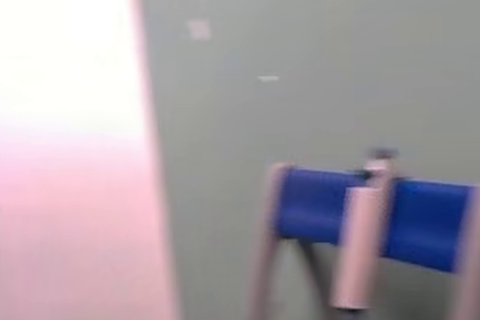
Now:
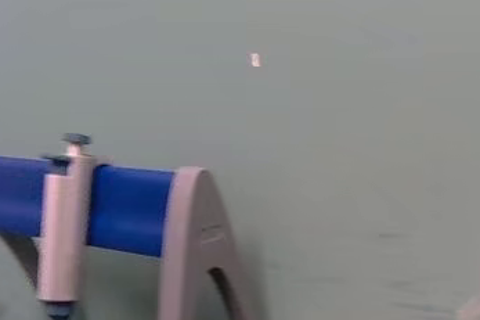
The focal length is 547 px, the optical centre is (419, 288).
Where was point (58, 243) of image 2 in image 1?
[357, 252]
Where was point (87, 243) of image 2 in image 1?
[384, 254]
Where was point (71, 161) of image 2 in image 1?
[377, 174]
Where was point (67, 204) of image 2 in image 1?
[369, 216]
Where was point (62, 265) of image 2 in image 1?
[359, 274]
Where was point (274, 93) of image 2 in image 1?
out of view
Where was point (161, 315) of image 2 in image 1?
out of view
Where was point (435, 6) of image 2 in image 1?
out of view
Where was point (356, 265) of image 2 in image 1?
out of view
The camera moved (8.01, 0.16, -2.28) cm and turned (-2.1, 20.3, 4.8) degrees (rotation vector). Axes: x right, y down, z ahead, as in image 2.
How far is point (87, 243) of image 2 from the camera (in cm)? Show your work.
Same point in image 1: (384, 254)
Lens distortion: small
Without the rotation = (384, 254) rotated by (2.1, -20.3, -4.8) degrees = (172, 242)
Shift in x = 172 − 87 = 85 px
Pixels from centre = 172 − 419 = -247 px
Depth = (focal length × move right − pixels from centre × move ahead) / shift = (547 × 8.01 − (-247) × (-2.28)) / 85 = (4381.47 − 563.16) / 85 = 3818.31 / 85 = 44.9 cm
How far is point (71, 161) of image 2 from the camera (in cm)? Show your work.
Same point in image 1: (377, 174)
Lens distortion: too large to triangulate
Estimated depth ≈ 42.8 cm
